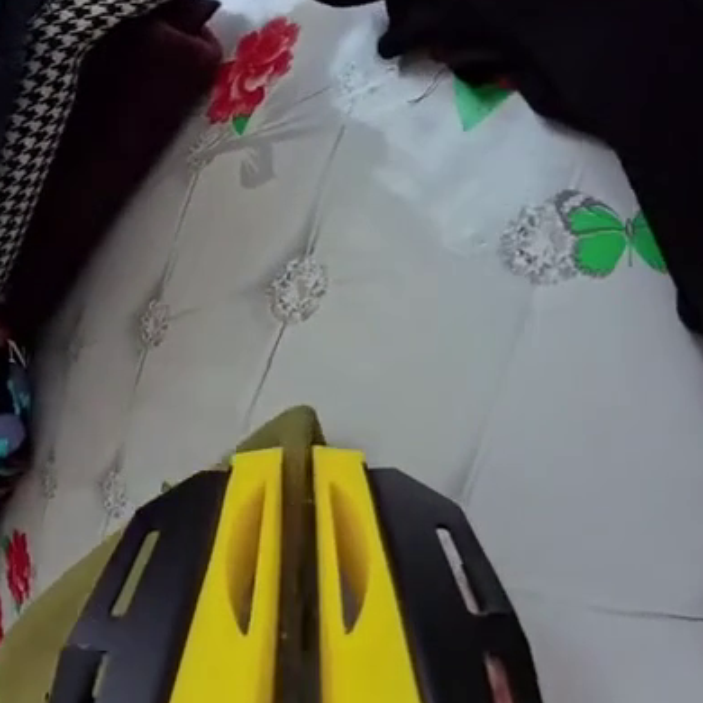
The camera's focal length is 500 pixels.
which is deeper the spot at (x=215, y=446) or the spot at (x=424, y=424)
The spot at (x=215, y=446)
I'd like the distance from the camera to the spot at (x=350, y=118).
About 237 millimeters
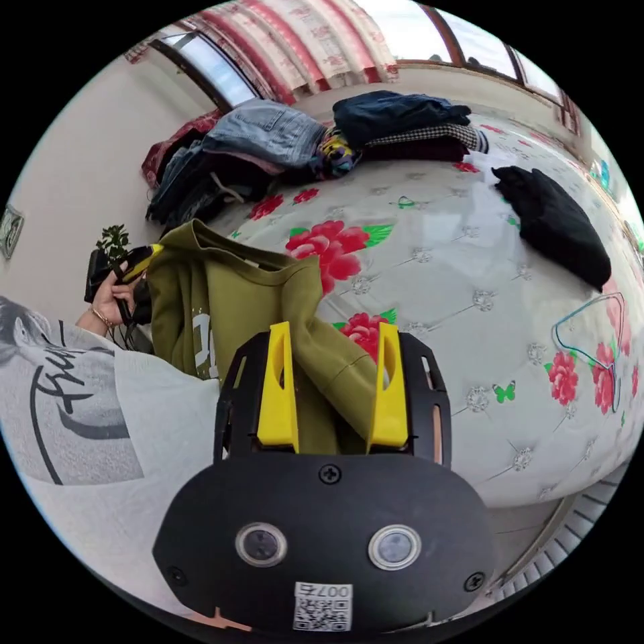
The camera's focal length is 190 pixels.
which is deeper the spot at (x=353, y=230) or the spot at (x=455, y=307)
The spot at (x=353, y=230)
I'd like the distance from the camera to the spot at (x=485, y=291).
About 209 millimeters
